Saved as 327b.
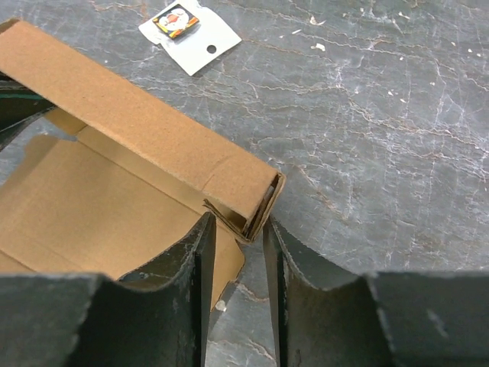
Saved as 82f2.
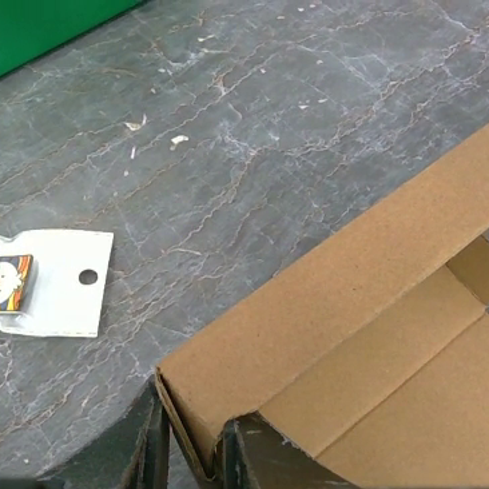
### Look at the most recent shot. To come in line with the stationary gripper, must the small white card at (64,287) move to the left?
no

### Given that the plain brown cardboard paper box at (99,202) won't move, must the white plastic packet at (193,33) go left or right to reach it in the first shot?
left

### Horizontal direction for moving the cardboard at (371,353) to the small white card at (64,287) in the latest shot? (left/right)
left

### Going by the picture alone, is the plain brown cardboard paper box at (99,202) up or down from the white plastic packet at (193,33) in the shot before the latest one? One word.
down

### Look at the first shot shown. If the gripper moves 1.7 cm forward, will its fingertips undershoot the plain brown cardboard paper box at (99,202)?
yes

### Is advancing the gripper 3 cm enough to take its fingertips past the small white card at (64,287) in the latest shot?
no

